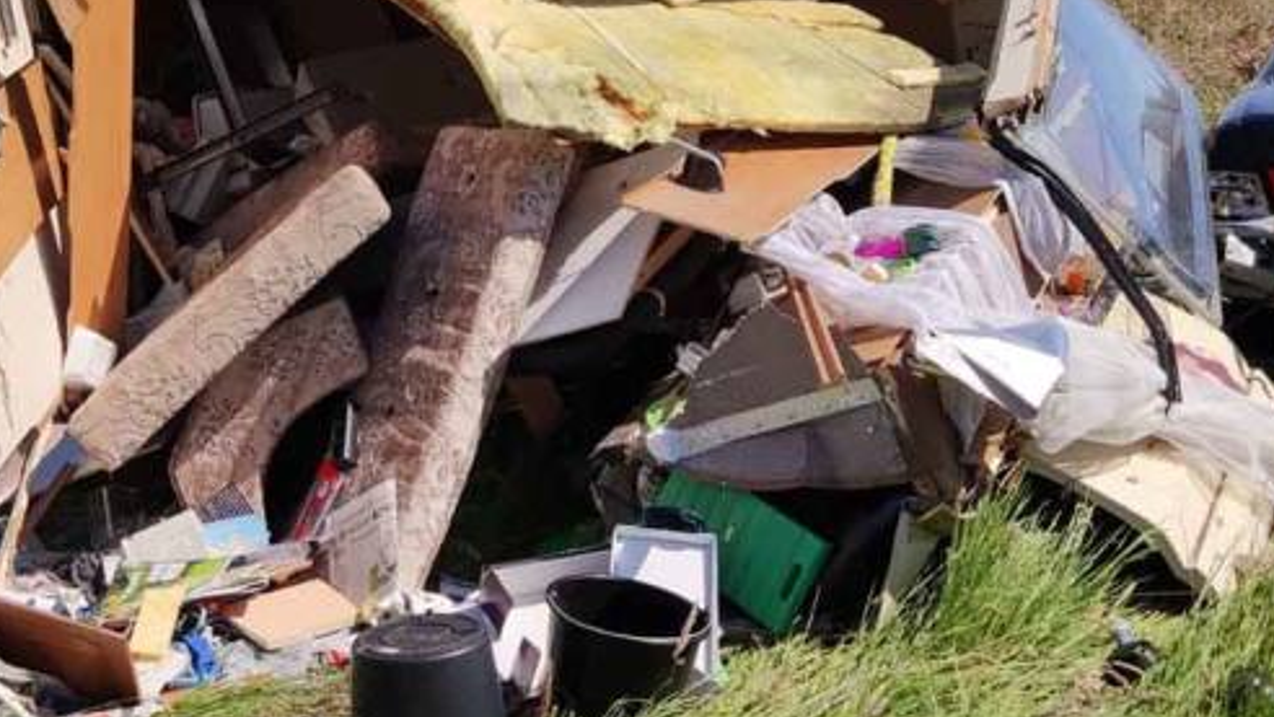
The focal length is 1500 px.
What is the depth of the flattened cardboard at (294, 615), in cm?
386.1
